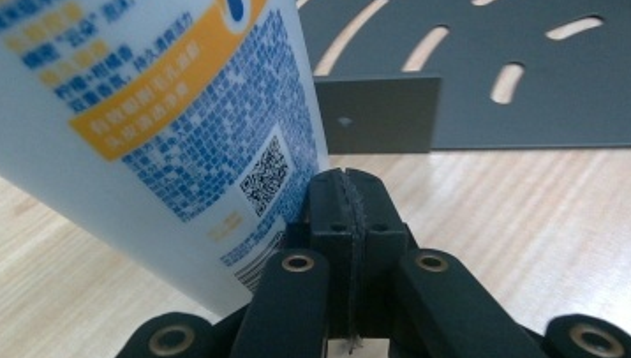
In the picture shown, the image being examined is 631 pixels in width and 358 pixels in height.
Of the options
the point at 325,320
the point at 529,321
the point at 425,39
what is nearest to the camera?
the point at 325,320

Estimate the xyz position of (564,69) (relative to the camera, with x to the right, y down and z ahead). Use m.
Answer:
(0.105, -0.046, 0.164)

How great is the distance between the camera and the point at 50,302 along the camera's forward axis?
0.475 feet

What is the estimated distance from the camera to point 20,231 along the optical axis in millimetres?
166

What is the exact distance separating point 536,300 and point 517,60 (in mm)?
106

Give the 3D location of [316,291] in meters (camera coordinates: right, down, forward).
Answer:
(0.000, 0.019, 0.065)

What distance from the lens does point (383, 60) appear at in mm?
184

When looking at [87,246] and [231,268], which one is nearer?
[231,268]

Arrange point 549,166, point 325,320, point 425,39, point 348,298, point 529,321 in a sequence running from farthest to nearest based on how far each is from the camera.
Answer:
point 425,39 → point 549,166 → point 529,321 → point 348,298 → point 325,320

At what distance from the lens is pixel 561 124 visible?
0.150 m

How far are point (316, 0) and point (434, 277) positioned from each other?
0.192m

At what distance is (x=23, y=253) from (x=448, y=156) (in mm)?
182

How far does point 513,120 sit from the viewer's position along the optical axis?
154mm

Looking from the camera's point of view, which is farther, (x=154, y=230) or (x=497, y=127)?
(x=497, y=127)

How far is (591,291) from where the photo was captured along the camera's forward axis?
0.118 metres

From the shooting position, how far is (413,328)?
7.1cm

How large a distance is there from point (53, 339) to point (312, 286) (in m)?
0.126

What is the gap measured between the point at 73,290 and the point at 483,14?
22.1 centimetres

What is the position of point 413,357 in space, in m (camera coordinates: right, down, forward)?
(0.019, 0.034, 0.072)

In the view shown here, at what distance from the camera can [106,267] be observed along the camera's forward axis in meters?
0.149

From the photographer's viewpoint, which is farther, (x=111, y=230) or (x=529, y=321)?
(x=529, y=321)

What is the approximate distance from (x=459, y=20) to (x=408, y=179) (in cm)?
9.5

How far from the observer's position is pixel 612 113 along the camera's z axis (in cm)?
14.9
